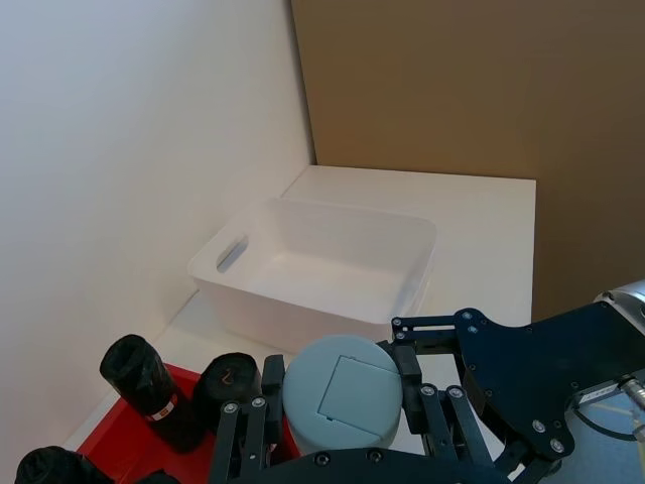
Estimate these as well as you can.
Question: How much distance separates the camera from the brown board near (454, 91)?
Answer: 74.9 centimetres

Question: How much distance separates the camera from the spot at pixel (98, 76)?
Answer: 45.4 centimetres

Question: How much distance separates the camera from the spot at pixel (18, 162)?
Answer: 38.9 centimetres

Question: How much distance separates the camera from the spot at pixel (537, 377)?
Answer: 20.0 centimetres

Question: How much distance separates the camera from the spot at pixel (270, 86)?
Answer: 78.0 centimetres

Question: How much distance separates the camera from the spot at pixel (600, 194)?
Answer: 75.2 centimetres

